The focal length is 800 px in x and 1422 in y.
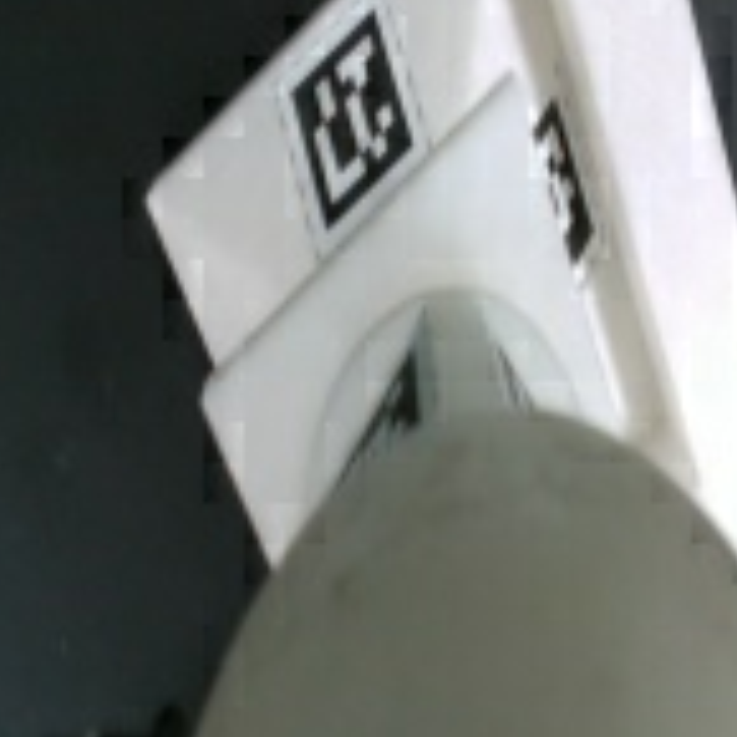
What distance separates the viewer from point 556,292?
12.6 centimetres

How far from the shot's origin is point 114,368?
0.633 ft

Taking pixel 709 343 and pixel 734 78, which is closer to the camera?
pixel 709 343

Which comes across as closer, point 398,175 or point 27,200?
point 398,175

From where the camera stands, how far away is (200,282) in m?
0.178

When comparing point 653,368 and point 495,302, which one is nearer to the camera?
point 495,302

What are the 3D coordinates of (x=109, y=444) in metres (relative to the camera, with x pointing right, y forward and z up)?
(-0.060, 0.196, -0.010)

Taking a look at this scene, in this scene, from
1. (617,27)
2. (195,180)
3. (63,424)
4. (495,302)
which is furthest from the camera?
(63,424)

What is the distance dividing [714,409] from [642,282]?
23mm

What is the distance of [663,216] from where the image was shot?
0.514 feet

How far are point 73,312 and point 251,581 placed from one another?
0.178 ft

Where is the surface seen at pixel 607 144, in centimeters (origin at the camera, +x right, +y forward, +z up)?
(4.7, 15.5, 2.5)

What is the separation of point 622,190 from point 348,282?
64 millimetres

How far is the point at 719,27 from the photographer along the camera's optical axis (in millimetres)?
180

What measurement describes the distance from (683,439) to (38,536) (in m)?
0.150

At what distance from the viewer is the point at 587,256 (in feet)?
0.575

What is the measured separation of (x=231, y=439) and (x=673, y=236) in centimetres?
9.0

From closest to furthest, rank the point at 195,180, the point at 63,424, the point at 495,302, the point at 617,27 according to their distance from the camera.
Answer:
the point at 495,302, the point at 617,27, the point at 195,180, the point at 63,424

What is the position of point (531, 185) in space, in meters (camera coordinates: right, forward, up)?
(0.025, 0.122, 0.016)

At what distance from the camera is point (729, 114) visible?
184 millimetres

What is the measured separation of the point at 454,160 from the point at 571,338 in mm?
25

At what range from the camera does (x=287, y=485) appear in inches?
5.08

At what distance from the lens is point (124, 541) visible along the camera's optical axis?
201 millimetres
